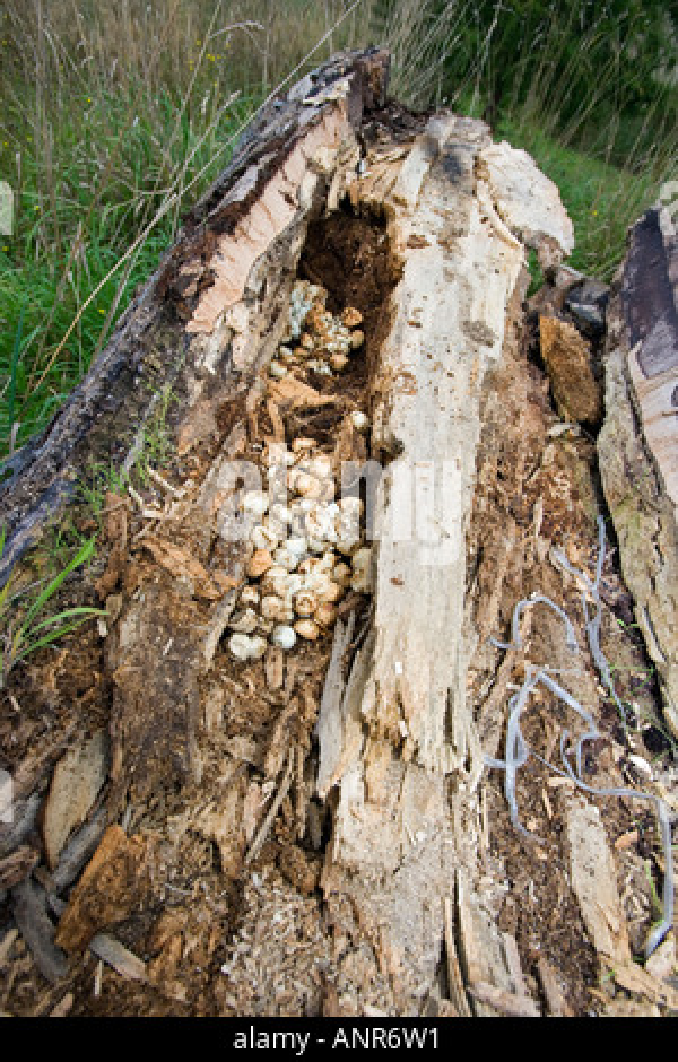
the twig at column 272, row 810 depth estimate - 541mm.
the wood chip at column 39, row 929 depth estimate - 472mm.
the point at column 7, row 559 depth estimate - 585mm.
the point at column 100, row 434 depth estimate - 650mm.
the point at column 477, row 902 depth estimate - 524mm.
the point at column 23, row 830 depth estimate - 503mm.
